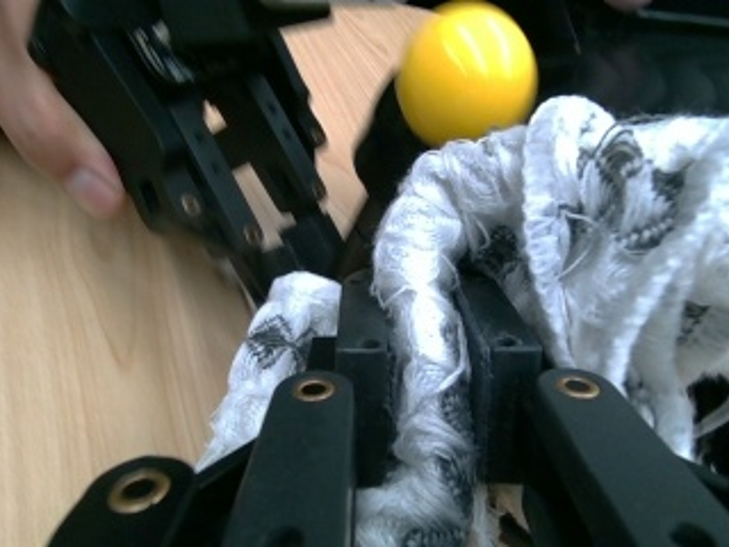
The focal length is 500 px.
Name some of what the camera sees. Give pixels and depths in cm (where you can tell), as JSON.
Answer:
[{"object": "bunched white cloth", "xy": [600, 215], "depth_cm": 8.6}, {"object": "yellow ball", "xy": [468, 58]}]

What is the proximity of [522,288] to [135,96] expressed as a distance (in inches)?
4.54

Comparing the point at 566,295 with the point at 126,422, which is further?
the point at 126,422

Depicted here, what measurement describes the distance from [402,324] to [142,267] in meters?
0.153

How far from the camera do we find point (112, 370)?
0.175 metres

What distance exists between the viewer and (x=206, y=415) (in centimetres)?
17.7

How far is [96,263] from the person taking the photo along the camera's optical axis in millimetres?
197

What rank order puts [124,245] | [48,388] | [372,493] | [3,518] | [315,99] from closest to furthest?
1. [372,493]
2. [3,518]
3. [48,388]
4. [124,245]
5. [315,99]

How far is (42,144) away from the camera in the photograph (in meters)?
0.151

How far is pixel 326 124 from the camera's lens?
0.309 meters

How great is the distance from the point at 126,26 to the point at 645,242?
13.9 centimetres

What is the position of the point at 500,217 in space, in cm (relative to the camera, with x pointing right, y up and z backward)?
(2.6, 1.1, -9.3)

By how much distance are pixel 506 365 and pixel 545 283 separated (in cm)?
2.2

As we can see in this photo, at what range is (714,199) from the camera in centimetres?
7.9

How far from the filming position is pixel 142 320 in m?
0.190

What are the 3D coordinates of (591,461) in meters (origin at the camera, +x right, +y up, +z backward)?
(0.025, -0.021, -0.054)

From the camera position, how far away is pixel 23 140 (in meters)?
0.152
